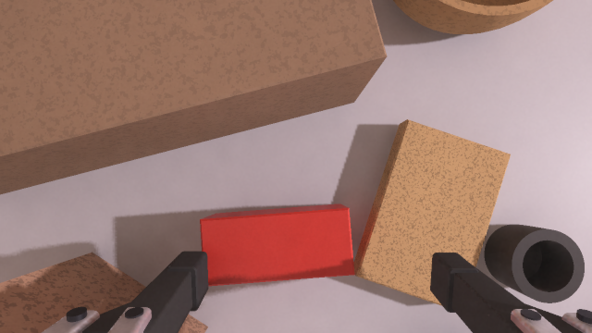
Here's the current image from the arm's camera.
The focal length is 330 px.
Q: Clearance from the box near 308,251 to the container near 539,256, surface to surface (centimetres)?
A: 7.1
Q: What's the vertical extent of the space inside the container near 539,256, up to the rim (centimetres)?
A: 1.9
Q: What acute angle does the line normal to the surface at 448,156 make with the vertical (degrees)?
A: 0
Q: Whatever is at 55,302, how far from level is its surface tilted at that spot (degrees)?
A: 90
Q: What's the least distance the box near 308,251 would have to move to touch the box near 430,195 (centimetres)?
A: 0.5
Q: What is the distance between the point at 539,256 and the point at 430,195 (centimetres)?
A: 6.7
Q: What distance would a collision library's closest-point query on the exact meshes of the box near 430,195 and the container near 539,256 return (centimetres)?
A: 0.9
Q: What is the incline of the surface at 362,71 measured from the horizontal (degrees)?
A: 90
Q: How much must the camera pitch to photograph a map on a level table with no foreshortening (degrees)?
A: 3
